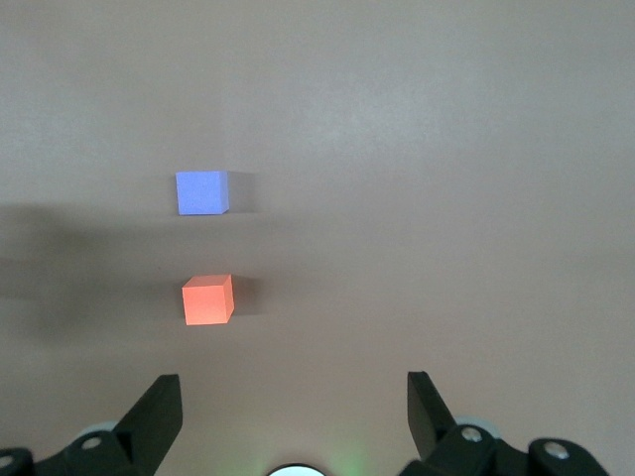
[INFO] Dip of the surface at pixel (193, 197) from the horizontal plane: 1 deg
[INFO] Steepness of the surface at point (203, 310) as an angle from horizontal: 2 deg
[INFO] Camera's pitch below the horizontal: 78 deg
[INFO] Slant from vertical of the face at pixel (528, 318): 90 deg
